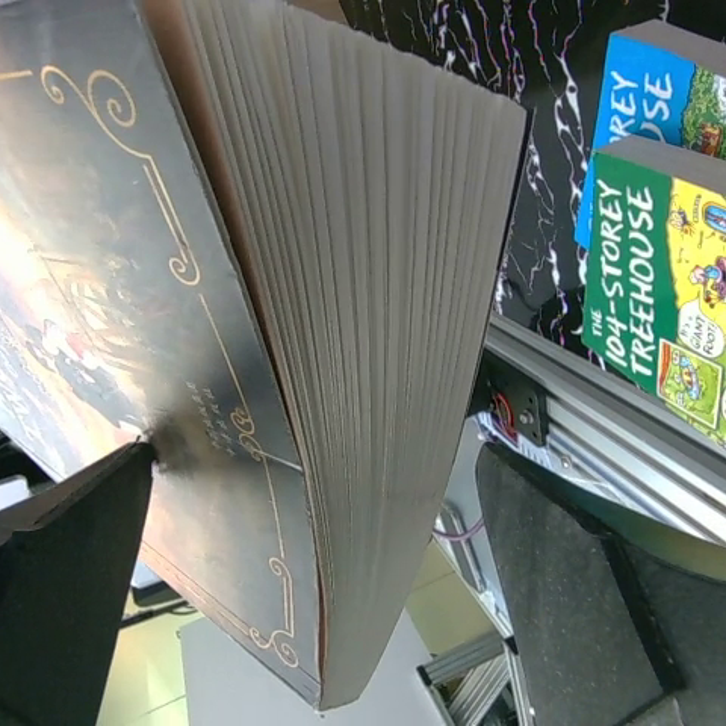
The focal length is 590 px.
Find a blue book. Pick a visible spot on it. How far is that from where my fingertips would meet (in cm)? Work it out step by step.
Where the fingertips would meet: at (313, 446), depth: about 14.9 cm
Blue book: at (669, 91), depth: about 27.6 cm
Forward = object depth - fingertip depth = 27.6 - 14.9 = 12.7 cm
Right of the fingertips: about 16.6 cm
Down from the fingertips: about -15.1 cm
Distance = sqrt(forward^2 + right^2 + down^2) = sqrt(12.7^2 + 16.6^2 + (-15.1)^2) = 25.8 cm
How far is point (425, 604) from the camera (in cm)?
297.2
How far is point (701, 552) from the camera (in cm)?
7.6
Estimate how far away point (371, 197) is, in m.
0.094
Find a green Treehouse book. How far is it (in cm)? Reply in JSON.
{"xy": [693, 276], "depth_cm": 27.4}
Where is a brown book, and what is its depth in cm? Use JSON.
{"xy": [209, 235], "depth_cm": 8.5}
